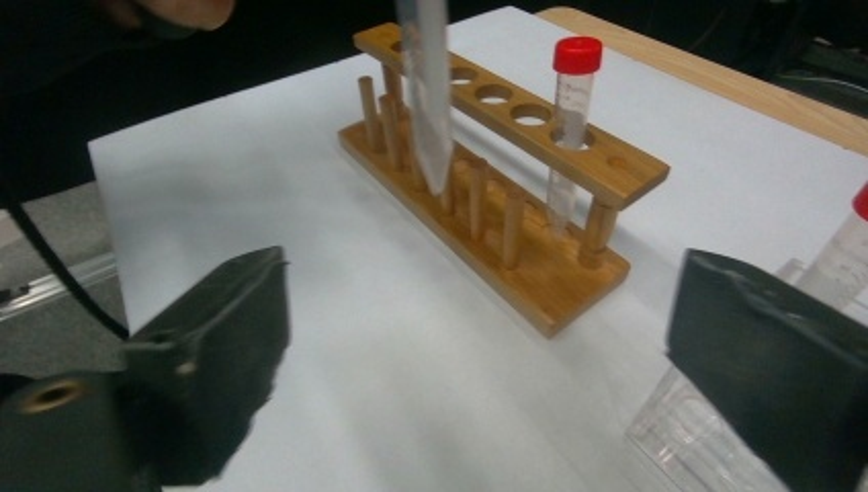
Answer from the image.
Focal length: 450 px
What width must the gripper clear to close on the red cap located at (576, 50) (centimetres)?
The red cap located at (576, 50): about 2 cm.
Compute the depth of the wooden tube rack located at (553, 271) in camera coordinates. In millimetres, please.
Roughly 259 mm.
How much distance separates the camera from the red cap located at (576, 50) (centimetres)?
Maybe 19 cm.
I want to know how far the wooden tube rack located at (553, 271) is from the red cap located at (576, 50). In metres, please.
Looks like 0.12 m.
